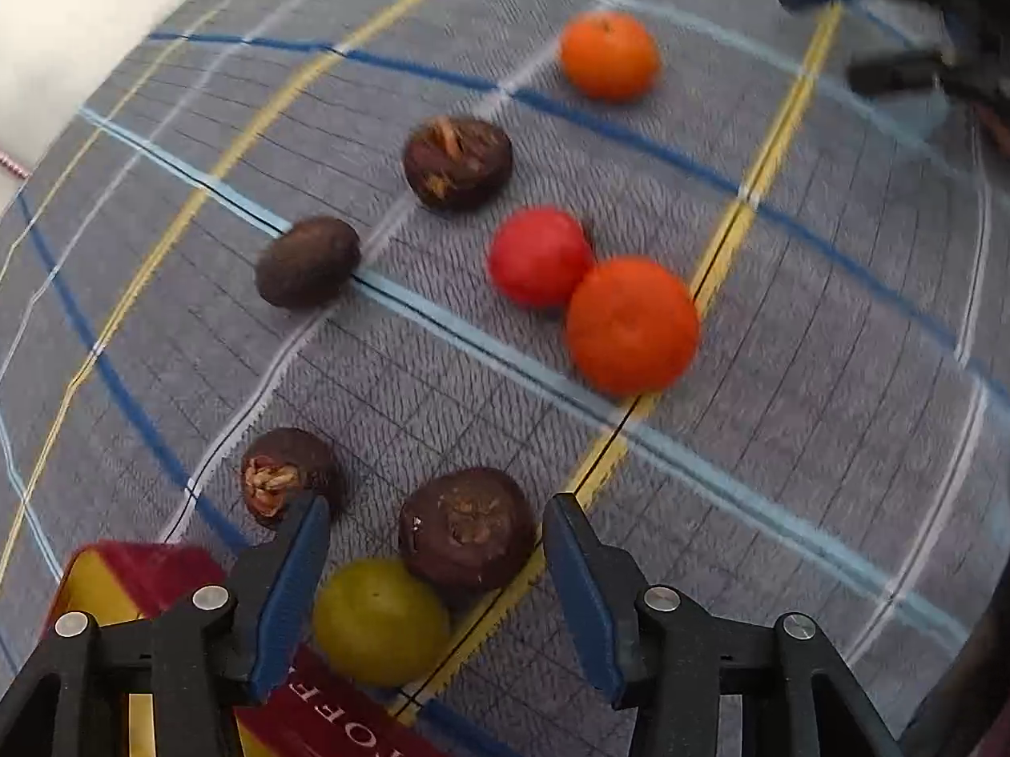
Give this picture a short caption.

Robot gripper over scattered fruit

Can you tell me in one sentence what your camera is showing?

A gripper with two blue-padded fingers is above a grey striped and checked cloth scattered with orange, red, yellow-green and dark brown round items, with part of a red and yellow container at the lower left.

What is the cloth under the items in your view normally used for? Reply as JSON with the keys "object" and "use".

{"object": "cloth", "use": "covering a surface"}

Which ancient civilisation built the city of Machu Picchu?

The Inca

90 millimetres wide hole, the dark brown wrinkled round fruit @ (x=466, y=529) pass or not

Yes.

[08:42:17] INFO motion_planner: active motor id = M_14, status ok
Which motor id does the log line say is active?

The active motor id is M_14.

